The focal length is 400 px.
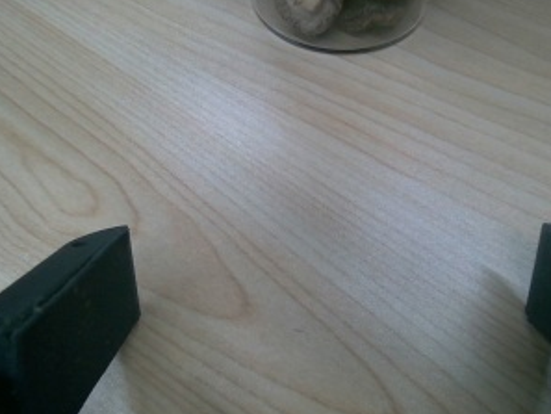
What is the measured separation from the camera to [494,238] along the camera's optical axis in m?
0.09

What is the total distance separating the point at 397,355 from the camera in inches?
2.94

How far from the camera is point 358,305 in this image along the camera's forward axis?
0.261 ft

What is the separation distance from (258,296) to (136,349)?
25 mm

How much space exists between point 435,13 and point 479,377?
0.336 ft

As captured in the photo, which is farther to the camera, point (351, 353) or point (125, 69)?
point (125, 69)

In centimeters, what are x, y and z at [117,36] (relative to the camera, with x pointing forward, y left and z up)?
(12.0, 4.6, 5.0)

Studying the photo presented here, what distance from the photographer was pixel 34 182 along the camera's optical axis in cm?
9.6

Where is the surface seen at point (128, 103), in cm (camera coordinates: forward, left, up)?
(10.7, 3.8, 2.7)

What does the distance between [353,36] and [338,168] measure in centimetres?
4.1

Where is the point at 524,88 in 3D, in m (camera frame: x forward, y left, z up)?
(0.105, -0.067, 0.032)

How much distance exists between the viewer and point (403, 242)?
86 mm

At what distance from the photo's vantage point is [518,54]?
0.11 metres

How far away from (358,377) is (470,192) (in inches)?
1.92

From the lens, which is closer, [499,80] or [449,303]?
[449,303]

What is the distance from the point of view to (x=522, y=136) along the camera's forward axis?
97 mm

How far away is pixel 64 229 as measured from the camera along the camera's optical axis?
90 millimetres

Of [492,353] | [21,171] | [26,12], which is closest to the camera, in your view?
[492,353]

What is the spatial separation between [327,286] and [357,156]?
0.109 ft

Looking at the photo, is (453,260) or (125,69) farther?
(125,69)

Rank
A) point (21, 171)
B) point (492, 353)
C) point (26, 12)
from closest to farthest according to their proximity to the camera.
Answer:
point (492, 353)
point (21, 171)
point (26, 12)

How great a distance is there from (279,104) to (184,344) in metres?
0.06

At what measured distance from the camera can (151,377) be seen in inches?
2.95
